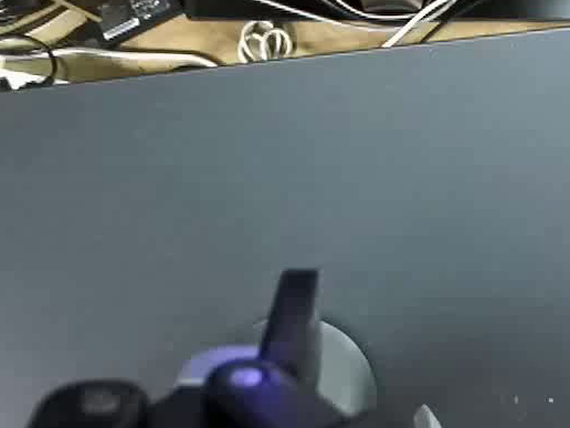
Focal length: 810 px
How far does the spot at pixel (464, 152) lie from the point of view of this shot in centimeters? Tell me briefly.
It's 44.8 centimeters away.

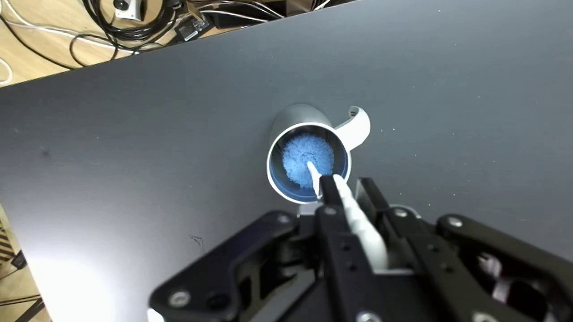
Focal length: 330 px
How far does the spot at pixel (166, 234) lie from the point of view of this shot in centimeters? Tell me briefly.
It's 60.0 centimeters away.

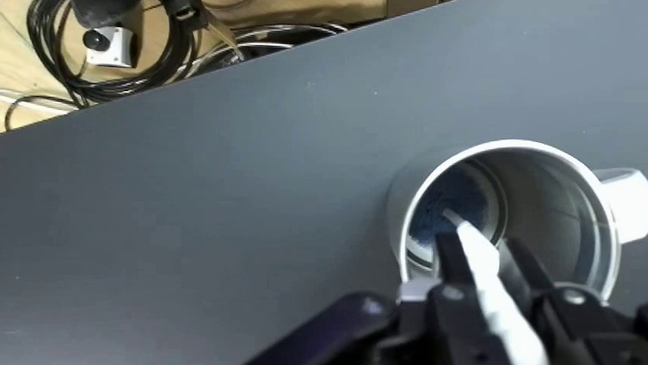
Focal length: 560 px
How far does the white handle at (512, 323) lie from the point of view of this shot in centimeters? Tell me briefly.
It's 12.5 centimeters away.

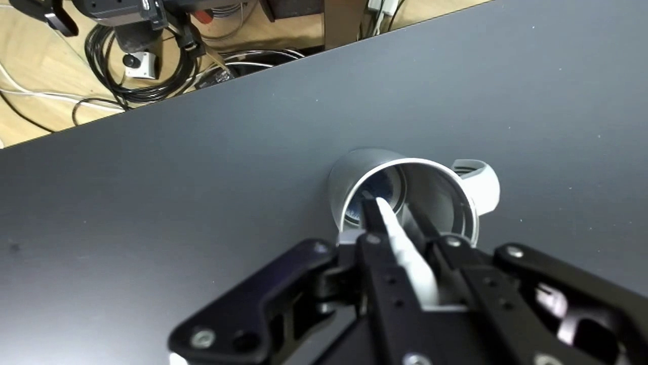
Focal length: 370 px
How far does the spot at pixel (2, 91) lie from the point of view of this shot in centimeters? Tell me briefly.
It's 121.1 centimeters away.

